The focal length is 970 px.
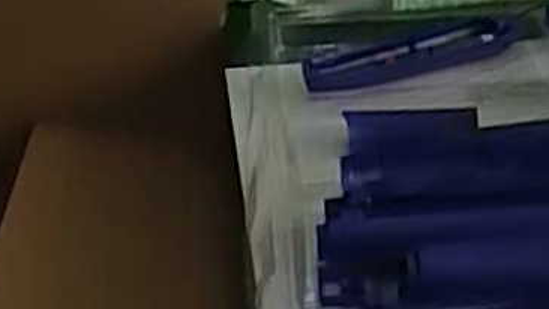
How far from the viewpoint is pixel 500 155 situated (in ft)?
1.826

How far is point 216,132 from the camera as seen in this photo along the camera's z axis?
2.668 ft

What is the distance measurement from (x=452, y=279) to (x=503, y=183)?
91 mm

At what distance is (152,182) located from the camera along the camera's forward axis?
32.93 inches

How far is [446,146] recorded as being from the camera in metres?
0.574

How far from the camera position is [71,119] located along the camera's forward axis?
0.842 meters

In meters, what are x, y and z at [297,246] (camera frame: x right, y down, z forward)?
(0.012, 0.049, 0.517)

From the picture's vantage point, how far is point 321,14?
77.2 centimetres

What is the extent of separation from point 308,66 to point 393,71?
0.061 meters

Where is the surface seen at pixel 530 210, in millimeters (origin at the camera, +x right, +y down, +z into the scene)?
(134, 30, 504)

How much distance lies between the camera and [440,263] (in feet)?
1.546

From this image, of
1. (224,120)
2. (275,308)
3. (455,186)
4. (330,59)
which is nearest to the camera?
(275,308)

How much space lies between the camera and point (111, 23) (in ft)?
2.616

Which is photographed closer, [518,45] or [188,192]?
[518,45]

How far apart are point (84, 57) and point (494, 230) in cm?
48.6

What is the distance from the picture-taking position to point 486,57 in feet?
2.333

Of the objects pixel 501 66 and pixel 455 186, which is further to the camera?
pixel 501 66

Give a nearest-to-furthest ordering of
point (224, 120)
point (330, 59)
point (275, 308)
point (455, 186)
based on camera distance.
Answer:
point (275, 308) → point (455, 186) → point (330, 59) → point (224, 120)

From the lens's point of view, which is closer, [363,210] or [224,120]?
[363,210]

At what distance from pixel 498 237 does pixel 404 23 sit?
11.55 inches

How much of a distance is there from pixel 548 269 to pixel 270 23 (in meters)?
0.332

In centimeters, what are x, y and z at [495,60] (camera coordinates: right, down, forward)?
(16.4, -6.9, 71.0)

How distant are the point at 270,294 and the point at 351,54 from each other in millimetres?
262
